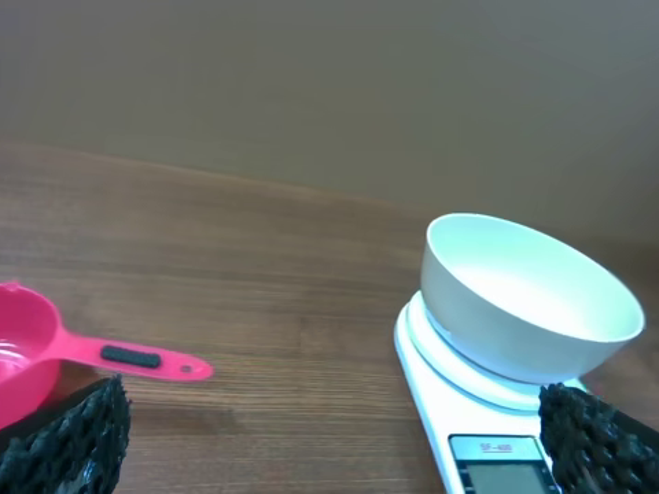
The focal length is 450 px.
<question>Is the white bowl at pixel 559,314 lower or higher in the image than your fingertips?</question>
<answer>higher</answer>
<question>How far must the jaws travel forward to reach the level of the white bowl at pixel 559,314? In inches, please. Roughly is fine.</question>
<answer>roughly 10 inches</answer>
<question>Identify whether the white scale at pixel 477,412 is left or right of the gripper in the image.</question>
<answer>right</answer>
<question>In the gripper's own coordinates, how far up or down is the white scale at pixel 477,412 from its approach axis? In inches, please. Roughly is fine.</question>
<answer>7 inches down</answer>
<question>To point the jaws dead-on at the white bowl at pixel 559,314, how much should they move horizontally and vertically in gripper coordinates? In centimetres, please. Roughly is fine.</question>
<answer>19 centimetres to the right, 15 centimetres down</answer>
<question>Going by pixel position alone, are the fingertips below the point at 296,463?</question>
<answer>no</answer>
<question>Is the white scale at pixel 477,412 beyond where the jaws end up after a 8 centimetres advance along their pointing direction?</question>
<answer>yes</answer>
